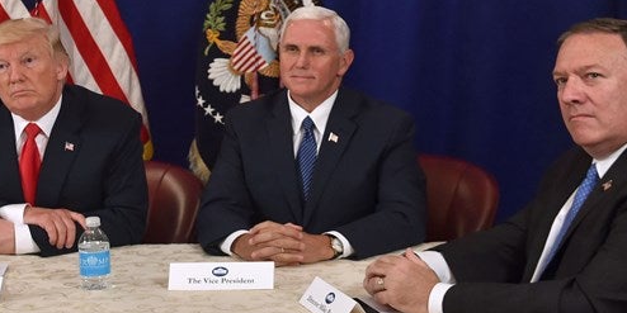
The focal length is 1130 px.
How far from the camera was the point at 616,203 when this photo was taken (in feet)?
9.05

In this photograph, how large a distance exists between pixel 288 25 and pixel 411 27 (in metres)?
1.29

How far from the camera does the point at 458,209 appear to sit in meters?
4.05

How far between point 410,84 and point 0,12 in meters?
1.89

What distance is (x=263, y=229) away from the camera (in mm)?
3289

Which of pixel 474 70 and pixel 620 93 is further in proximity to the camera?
pixel 474 70

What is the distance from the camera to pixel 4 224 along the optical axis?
3406 mm

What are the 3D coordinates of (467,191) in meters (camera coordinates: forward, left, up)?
(4.03, -0.55, -0.13)

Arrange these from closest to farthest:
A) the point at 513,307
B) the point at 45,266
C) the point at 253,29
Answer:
the point at 513,307, the point at 45,266, the point at 253,29

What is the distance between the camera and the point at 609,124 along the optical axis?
283 centimetres

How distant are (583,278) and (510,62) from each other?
9.18 feet

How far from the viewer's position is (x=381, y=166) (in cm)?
389

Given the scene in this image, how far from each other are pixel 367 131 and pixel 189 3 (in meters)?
1.78

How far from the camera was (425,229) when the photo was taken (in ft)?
12.6

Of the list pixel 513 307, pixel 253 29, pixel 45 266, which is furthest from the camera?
pixel 253 29

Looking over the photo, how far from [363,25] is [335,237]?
2.18 metres

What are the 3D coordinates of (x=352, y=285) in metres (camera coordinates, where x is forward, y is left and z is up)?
(3.00, -0.10, -0.34)

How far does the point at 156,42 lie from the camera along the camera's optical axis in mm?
5453

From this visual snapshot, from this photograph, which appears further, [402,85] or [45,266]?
[402,85]

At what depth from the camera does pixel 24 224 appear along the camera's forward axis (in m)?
3.38

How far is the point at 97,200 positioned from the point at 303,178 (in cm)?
71

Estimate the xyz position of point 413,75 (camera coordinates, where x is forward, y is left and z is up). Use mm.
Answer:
(5339, -471, 384)

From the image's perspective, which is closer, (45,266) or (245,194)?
(45,266)
